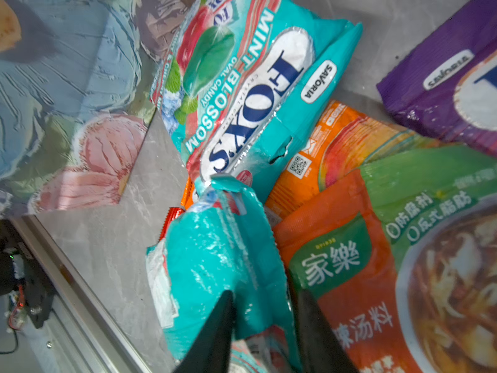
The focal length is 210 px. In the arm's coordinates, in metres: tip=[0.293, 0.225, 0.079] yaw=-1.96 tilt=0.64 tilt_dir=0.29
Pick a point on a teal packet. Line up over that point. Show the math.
Teal packet: at (215, 253)
Where the gripper would land: (263, 300)
Error right in the image ≈ -0.013 m
Error up in the image ≈ 0.024 m
Image right, in the arm's axes = (cos(yaw), sin(yaw)) = (cos(-1.96), sin(-1.96)) = (-0.379, -0.925)
Image up, in the arm's axes = (-sin(yaw), cos(yaw)) = (0.925, -0.379)
Move = error right × image right + error up × image up = -0.013 × (-0.379, -0.925) + 0.024 × (0.925, -0.379) = (0.027, 0.003) m
Goal = tip + move = (0.293, 0.225) + (0.027, 0.003) = (0.320, 0.228) m
Distance to move = √(0.027² + 0.003²) = 0.027 m
Already lined up (within 0.02 m)? 0.027 ≥ 0.02, so no
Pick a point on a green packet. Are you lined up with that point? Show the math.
Green packet: at (425, 251)
Where the gripper would land: (263, 300)
Error right in the image ≈ 0.066 m
Error up in the image ≈ 0.021 m
Image right, in the arm's axes = (cos(yaw), sin(yaw)) = (cos(-1.96), sin(-1.96)) = (-0.379, -0.925)
Image up, in the arm's axes = (-sin(yaw), cos(yaw)) = (0.925, -0.379)
Move = error right × image right + error up × image up = 0.066 × (-0.379, -0.925) + 0.021 × (0.925, -0.379) = (-0.006, -0.069) m
Goal = tip + move = (0.293, 0.225) + (-0.006, -0.069) = (0.287, 0.156) m
Distance to move = √((-0.006)² + (-0.069)²) = 0.069 m
Lined up (within 0.02 m)? 0.069 ≥ 0.02, so no
